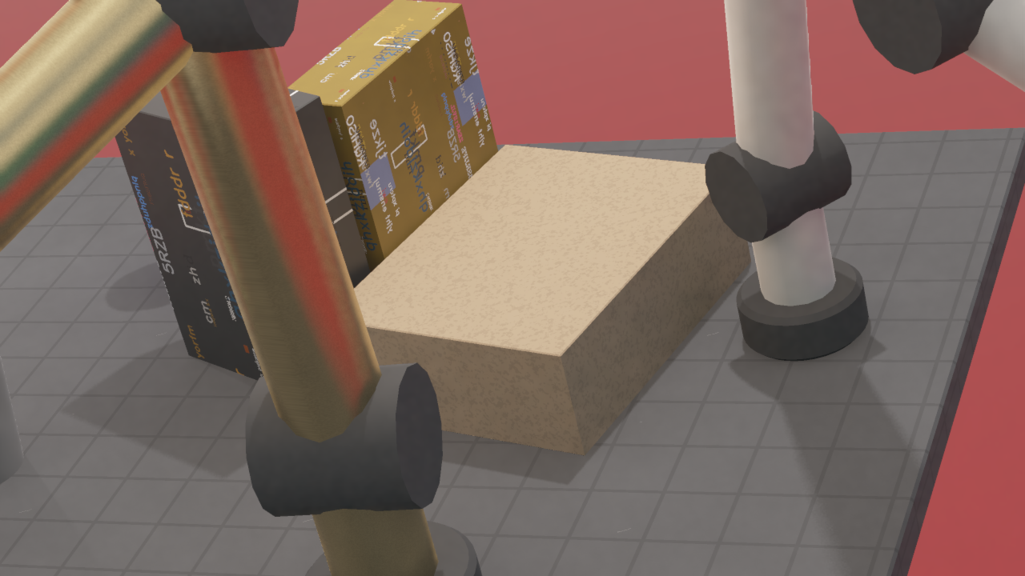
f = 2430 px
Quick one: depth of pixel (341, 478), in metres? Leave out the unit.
1.38
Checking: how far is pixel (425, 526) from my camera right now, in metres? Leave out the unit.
1.44
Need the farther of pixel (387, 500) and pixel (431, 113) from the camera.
pixel (431, 113)
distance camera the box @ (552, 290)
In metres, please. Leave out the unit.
1.62
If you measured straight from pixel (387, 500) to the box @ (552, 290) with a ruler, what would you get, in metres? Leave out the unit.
0.28
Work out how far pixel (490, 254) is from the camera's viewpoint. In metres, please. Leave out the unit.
1.68
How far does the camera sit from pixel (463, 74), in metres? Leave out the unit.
1.76
